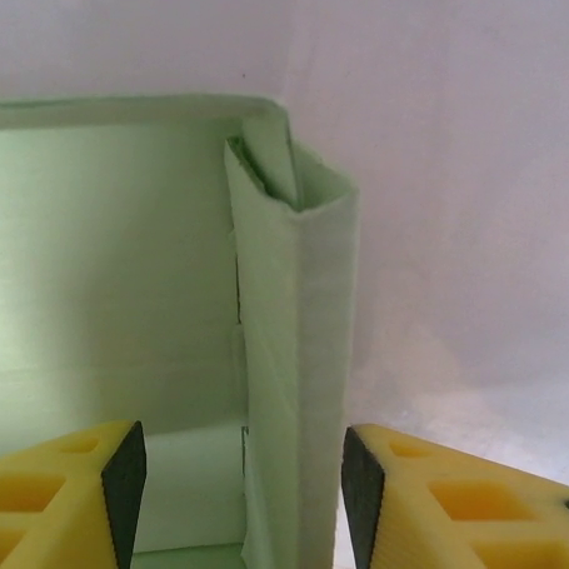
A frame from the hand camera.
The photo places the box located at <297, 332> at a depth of 6 centimeters.
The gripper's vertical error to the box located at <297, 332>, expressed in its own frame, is 4 centimeters up.
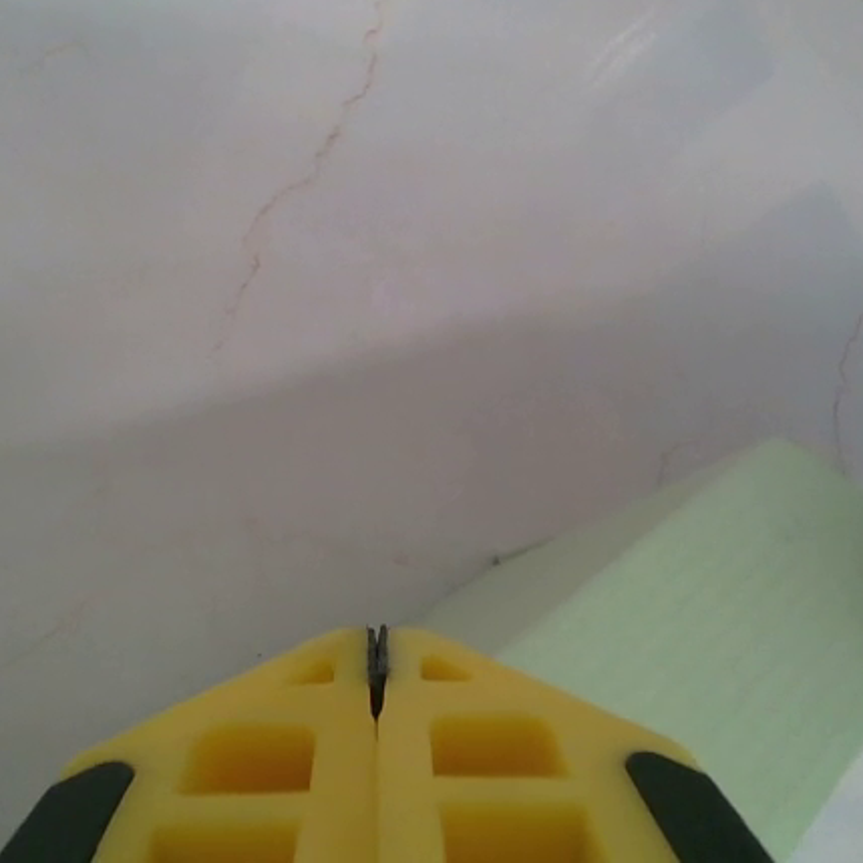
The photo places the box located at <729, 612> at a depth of 12 centimeters.
